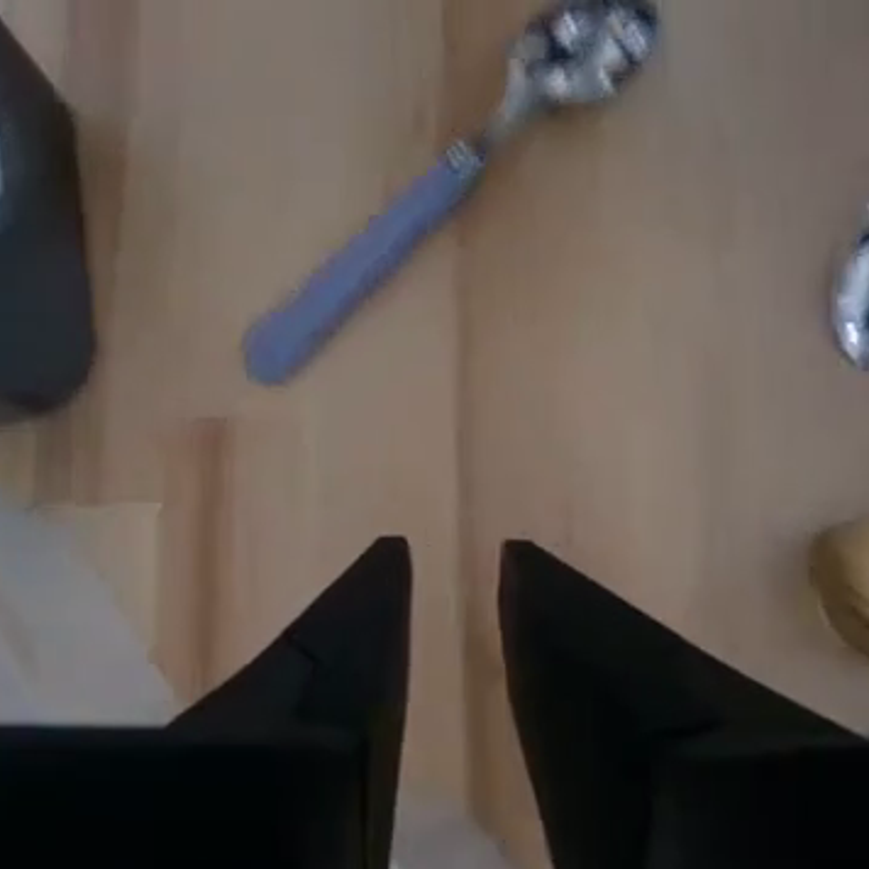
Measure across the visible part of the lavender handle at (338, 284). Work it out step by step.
Real size ≈ 9.5 cm
Edge pixels: (249, 374), (472, 151)
Size in pixels = √((472 - 249)² + (374 - 151)²) = 315 px
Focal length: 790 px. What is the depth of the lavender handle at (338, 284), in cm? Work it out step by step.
Depth = focal length · real size / size in pixels = 790 · 9.5 / 315 = 23.8 cm
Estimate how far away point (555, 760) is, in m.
0.08
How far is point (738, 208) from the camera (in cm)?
22.5
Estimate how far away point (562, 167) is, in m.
0.24
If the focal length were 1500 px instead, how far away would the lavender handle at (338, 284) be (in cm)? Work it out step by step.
Depth = focal length · real size / size in pixels = 1500 · 9.5 / 315 = 45.2 cm
